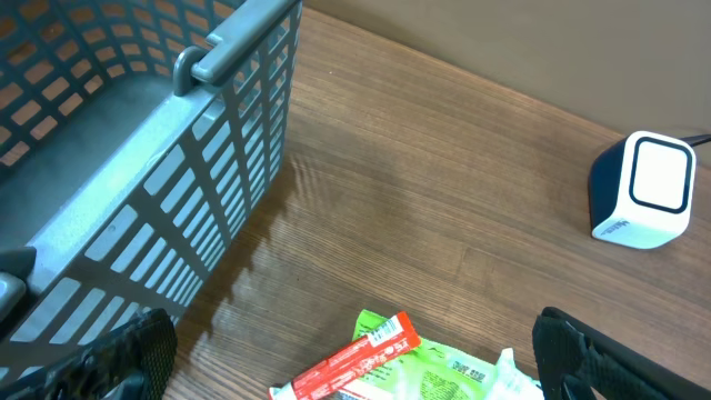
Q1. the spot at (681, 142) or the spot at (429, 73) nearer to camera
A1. the spot at (681, 142)

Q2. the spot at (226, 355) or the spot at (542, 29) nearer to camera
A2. the spot at (226, 355)

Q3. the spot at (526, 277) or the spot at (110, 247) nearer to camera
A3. the spot at (110, 247)

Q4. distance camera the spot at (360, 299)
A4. 0.391m

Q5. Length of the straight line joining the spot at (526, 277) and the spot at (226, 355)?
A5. 0.343m

